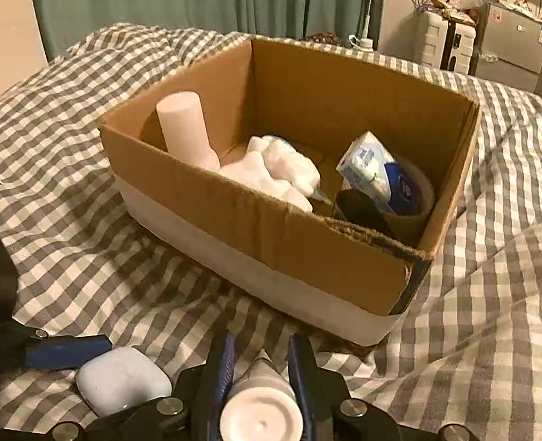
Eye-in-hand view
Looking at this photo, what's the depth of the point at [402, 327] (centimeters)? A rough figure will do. 20
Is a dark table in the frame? no
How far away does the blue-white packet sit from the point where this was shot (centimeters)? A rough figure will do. 25
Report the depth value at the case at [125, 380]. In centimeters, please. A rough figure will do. 16
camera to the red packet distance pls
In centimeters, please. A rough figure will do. no red packet visible
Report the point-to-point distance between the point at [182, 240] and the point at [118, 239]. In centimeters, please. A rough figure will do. 7
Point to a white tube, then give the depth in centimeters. [261, 422], 7 centimeters
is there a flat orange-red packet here no
